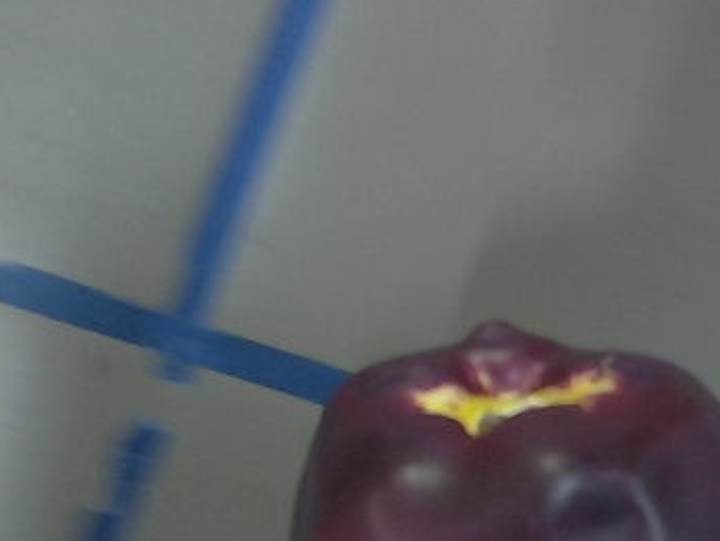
The camera is separated from pixel [177, 197] by 22.8 centimetres.
Between pixel [177, 197] and pixel [662, 144], the distance is 11.6 centimetres.
As the crow flies, pixel [229, 494] to pixel [77, 83] is 10.3 centimetres.
In camera coordinates, pixel [148, 40] has a depth of 22.2 centimetres.
The distance between the camera and pixel [77, 83] comes out to 22.4 centimetres.
From the viewpoint of this photo, pixel [229, 494] is 24.2 centimetres away.
From the viewpoint of this photo, pixel [440, 285] is 23.2 centimetres away.
The distance between the camera and pixel [318, 11] comes out to 22.1 centimetres.
